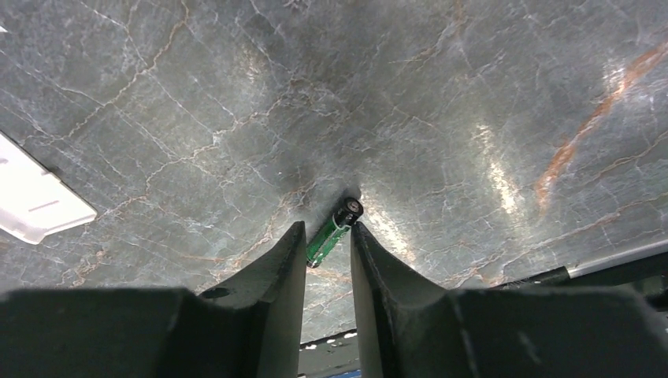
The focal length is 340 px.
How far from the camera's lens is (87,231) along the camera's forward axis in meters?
0.159

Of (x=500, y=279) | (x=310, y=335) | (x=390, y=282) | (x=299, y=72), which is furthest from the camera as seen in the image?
(x=310, y=335)

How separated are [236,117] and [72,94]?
0.178 ft

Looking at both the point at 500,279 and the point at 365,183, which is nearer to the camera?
the point at 365,183

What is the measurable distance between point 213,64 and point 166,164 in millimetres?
48

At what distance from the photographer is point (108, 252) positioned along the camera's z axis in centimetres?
17.0

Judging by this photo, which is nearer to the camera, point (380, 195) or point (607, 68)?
point (607, 68)

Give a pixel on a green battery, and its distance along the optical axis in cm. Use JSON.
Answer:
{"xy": [334, 230], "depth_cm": 15.6}

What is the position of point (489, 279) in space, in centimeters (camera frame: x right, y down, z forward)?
(8.9, 5.1, 19.3)

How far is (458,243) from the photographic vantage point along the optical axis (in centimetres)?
17.1

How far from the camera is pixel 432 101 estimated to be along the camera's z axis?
118mm

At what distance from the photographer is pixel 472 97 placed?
0.384ft

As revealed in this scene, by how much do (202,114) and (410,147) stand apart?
77mm

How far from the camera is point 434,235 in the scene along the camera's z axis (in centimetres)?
16.6

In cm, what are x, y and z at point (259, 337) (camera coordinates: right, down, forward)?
(-1.2, 2.5, 5.7)

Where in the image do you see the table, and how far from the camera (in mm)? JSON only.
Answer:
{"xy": [472, 94], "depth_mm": 117}

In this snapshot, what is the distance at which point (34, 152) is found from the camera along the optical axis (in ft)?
0.422

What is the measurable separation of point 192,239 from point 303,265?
0.065 m

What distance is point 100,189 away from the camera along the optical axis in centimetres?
14.2
